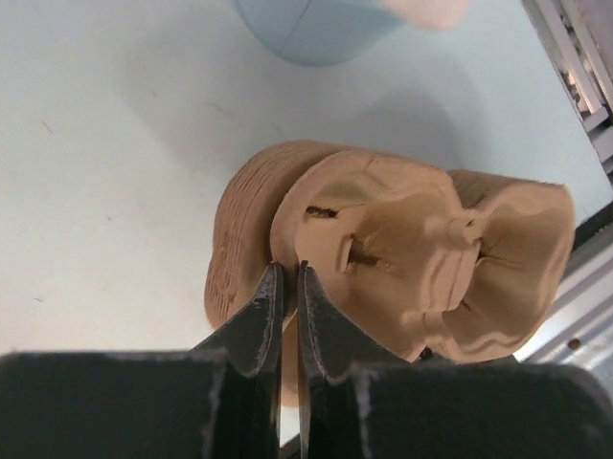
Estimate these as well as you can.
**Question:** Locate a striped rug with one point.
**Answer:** No striped rug in view, so I can't say.

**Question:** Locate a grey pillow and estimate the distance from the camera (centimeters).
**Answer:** I'd need a view that shows the grey pillow, and this one doesn't.

